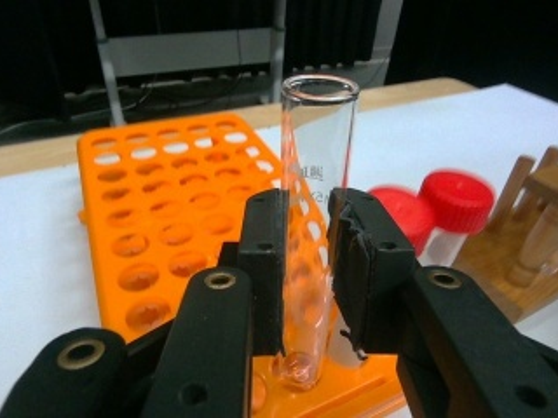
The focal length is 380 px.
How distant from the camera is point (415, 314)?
0.225ft

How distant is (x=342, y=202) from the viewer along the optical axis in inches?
3.08

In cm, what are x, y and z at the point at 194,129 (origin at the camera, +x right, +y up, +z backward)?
(-6.6, 6.2, -29.4)

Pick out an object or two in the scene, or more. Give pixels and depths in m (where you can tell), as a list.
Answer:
- orange plastic rack (166, 218): 0.205 m
- clear glass tube (314, 175)

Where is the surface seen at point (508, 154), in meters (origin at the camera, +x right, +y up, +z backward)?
(0.238, 0.057, -0.395)

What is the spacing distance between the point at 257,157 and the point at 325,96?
0.655 feet

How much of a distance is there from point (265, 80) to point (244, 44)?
55.6cm

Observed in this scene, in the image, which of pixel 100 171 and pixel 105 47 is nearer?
pixel 100 171

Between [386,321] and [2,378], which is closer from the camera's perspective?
[386,321]

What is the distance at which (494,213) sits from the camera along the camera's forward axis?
26.0 cm

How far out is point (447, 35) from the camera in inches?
49.47

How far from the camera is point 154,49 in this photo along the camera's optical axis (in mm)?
1547

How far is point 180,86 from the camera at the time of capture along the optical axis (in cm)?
210.4

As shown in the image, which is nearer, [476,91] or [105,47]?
[476,91]

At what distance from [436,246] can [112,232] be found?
0.502 ft

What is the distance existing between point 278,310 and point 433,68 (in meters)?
1.48

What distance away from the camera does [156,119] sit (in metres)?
1.78

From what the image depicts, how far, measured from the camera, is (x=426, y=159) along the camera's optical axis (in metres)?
0.37
